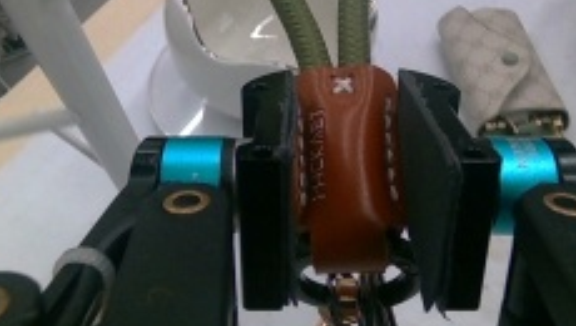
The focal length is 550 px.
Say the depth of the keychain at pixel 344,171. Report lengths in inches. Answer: That's 3.8in.
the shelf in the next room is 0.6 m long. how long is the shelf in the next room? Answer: 0.6 m
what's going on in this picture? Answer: a black gripper with teal parts is holding a brown leather piece with a green cord, with a white rounded object and a beige patterned pouch on the white surface behind it.
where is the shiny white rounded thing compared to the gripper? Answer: it's behind the gripper, on the white surface.
